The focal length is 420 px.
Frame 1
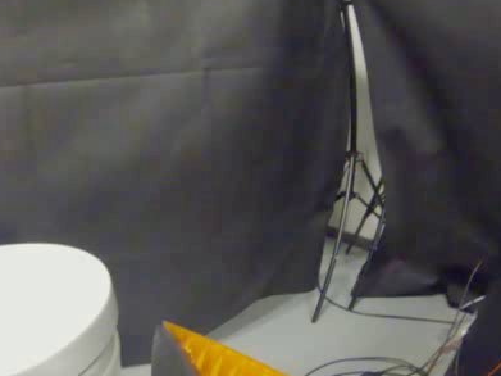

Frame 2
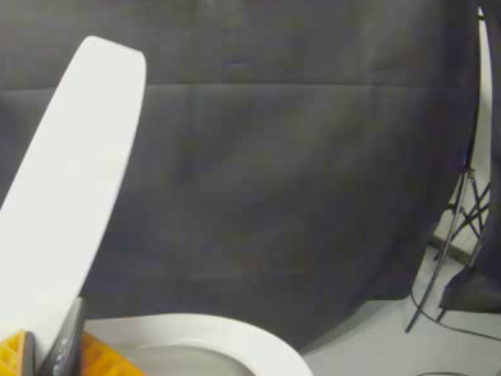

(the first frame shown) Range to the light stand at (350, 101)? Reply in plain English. The depth at the light stand at (350, 101) is 1.091 meters.
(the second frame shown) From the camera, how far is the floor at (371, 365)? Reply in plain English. The distance from the camera to the floor at (371, 365) is 0.839 meters.
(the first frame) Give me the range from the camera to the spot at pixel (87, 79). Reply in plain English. From the lens, the spot at pixel (87, 79) is about 0.680 meters away.
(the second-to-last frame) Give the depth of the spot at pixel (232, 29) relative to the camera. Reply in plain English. Looking through the camera, the spot at pixel (232, 29) is about 0.782 meters away.
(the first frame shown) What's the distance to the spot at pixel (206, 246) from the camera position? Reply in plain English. In camera coordinates, the spot at pixel (206, 246) has a depth of 0.870 meters.
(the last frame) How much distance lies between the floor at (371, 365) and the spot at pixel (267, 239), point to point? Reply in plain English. A string stretched from the floor at (371, 365) to the spot at pixel (267, 239) would measure 0.433 meters.
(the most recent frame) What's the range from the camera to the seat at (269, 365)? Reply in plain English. The estimated depth of the seat at (269, 365) from the camera is 0.416 meters.
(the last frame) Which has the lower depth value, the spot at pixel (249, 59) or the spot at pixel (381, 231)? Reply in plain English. Comparing how far the spot at pixel (249, 59) and the spot at pixel (381, 231) are from the camera, the nearer is the spot at pixel (249, 59).
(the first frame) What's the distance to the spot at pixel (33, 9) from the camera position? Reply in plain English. Along the camera's viewing axis, the spot at pixel (33, 9) is 0.614 meters out.
